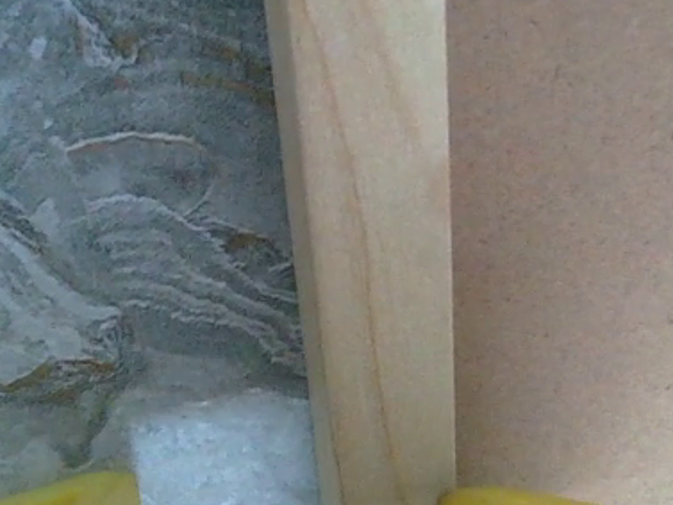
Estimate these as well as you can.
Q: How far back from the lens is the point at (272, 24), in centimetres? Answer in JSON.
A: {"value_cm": 7.4}
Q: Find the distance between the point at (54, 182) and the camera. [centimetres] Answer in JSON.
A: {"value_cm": 7.7}
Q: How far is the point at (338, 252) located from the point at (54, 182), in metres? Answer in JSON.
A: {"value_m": 0.033}
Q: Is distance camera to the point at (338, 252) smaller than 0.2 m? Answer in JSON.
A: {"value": true}
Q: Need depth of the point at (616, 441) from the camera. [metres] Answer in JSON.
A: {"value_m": 0.108}
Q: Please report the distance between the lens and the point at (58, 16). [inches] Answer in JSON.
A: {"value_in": 2.8}
